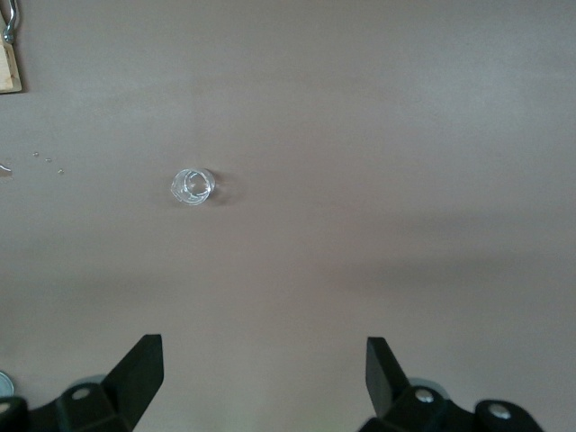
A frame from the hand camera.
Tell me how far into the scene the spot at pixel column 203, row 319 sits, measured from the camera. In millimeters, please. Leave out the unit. 560
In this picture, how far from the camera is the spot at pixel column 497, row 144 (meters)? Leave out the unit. 0.503
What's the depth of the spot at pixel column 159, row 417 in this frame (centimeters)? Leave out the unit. 59.8
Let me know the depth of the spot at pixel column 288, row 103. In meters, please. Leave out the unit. 0.491
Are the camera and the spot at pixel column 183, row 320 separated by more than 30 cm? Yes.
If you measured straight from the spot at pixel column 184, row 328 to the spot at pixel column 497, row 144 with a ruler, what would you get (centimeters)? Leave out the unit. 55.6
